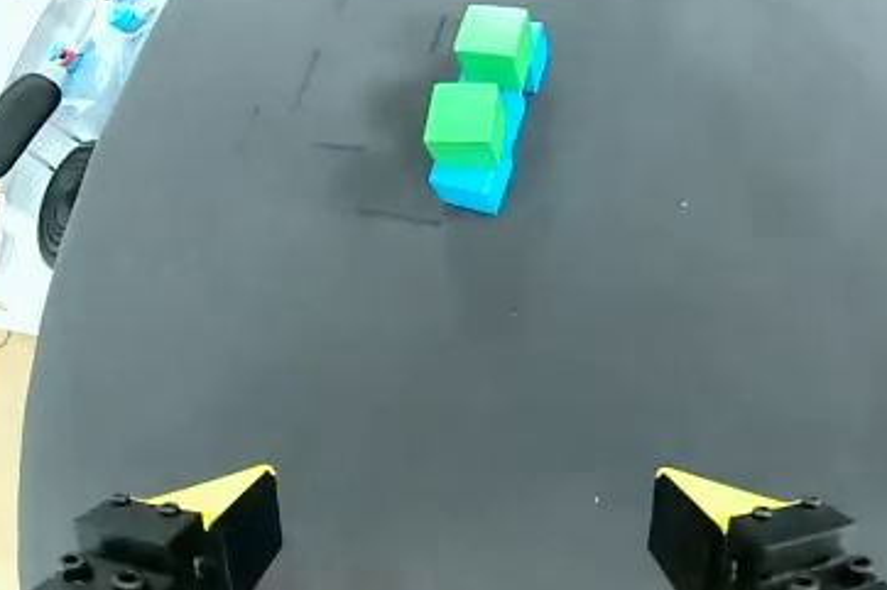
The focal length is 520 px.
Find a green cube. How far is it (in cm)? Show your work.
Pixel: (464, 135)
Edges: (427, 124), (503, 124)
Span in pixels = 503 - 427 = 76 px
Physical span ≈ 3.3 cm
Distance = focal length * physical span / span in pixels = 520 * 3.3 / 76 = 22.6 cm
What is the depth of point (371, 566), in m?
0.239
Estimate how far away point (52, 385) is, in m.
0.317
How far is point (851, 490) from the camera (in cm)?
19.1
